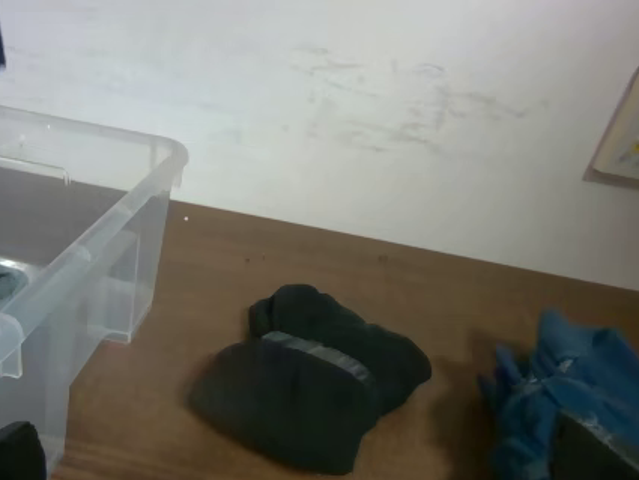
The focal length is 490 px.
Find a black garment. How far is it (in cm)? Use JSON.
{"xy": [301, 313], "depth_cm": 38.4}
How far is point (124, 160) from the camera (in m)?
0.375
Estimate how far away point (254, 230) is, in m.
0.597
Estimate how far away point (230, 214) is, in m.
0.631
